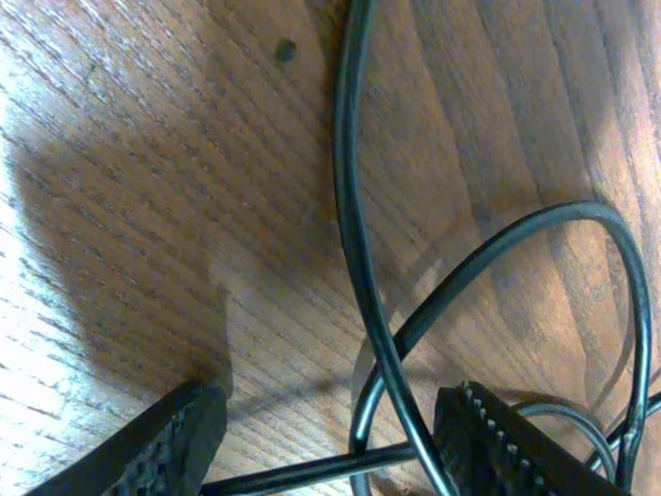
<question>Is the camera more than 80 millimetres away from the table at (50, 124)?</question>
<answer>no</answer>
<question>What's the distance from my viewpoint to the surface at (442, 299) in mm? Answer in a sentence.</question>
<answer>The range from the camera to the surface at (442, 299) is 106 millimetres.</answer>
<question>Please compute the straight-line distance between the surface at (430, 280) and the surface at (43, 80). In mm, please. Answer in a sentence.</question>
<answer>The vector from the surface at (430, 280) to the surface at (43, 80) has a length of 85 millimetres.</answer>
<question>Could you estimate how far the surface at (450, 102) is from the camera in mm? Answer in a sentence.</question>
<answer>The z-distance from the camera to the surface at (450, 102) is 89 millimetres.</answer>
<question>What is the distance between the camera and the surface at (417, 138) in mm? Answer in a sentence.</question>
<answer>The range from the camera to the surface at (417, 138) is 90 millimetres.</answer>
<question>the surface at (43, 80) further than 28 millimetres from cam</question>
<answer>yes</answer>
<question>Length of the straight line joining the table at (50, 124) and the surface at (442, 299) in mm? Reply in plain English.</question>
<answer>Straight-line distance, the table at (50, 124) to the surface at (442, 299): 84 millimetres.</answer>
